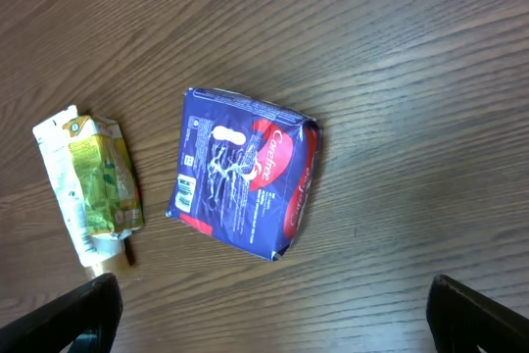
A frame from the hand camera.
Input: Sideways adjustment for the purple packet at (250,142)? A rough figure will do. Spell it out.
Output: Nineteen millimetres left.
